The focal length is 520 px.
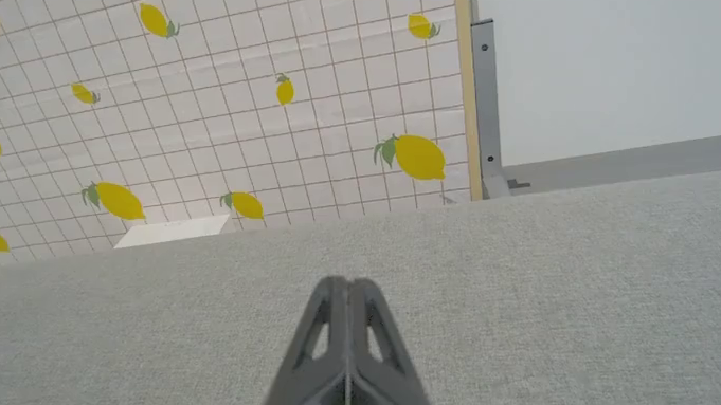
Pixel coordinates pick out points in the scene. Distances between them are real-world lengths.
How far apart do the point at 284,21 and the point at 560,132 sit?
0.594 m

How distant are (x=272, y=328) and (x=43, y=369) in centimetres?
15.0

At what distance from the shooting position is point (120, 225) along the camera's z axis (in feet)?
3.501

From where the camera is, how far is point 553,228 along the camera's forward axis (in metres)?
0.358

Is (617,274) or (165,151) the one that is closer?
(617,274)

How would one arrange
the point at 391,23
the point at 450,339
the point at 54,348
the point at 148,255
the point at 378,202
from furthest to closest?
1. the point at 378,202
2. the point at 391,23
3. the point at 148,255
4. the point at 54,348
5. the point at 450,339

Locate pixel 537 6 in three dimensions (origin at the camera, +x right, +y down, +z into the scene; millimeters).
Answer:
(317, -350, 981)

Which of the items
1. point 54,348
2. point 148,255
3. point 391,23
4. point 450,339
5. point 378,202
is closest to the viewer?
point 450,339

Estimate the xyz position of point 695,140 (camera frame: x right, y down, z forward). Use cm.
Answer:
(66.1, -12.1, 107.1)

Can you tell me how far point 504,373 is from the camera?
0.240m

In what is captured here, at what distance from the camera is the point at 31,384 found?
0.970 ft

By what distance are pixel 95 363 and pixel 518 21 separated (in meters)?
0.929

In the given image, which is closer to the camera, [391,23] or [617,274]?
[617,274]

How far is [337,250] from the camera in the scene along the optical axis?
380 millimetres

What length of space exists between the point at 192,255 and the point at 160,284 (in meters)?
0.046

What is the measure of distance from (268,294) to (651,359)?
21.8 cm

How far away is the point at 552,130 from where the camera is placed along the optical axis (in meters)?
1.085

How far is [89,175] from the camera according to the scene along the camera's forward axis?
1.014m

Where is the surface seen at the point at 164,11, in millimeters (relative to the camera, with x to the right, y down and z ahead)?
(-320, -313, 858)

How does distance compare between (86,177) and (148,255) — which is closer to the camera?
(148,255)

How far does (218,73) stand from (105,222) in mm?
427

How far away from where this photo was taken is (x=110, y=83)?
3.022 ft

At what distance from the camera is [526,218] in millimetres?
382
